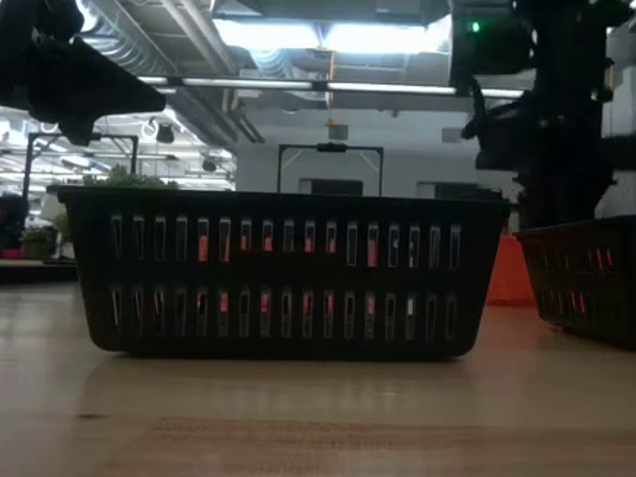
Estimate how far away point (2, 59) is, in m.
0.313
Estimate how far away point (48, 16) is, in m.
0.403
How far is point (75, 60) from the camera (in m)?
0.387
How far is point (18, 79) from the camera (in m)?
0.337
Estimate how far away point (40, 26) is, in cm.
39.9
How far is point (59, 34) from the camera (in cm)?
42.9
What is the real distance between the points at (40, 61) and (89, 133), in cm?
12.5
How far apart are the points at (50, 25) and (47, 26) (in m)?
0.004
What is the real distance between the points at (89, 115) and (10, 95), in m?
0.057
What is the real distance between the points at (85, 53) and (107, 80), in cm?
2.5
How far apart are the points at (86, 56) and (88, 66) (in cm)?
0.8
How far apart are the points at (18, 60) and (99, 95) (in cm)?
8.0
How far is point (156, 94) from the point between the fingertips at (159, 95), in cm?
0.7
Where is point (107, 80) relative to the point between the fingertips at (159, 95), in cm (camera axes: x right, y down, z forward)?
-3.3, -0.6, -2.6
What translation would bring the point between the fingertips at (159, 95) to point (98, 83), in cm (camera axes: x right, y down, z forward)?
-3.8, -0.2, -2.9
